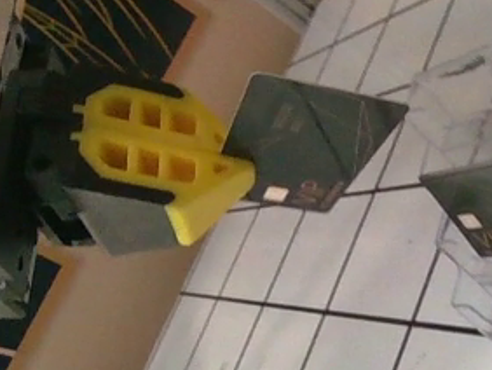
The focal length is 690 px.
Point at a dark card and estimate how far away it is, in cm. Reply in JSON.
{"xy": [311, 138], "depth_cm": 24.8}
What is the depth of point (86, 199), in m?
0.231
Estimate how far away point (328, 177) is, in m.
0.266
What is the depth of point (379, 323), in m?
0.441
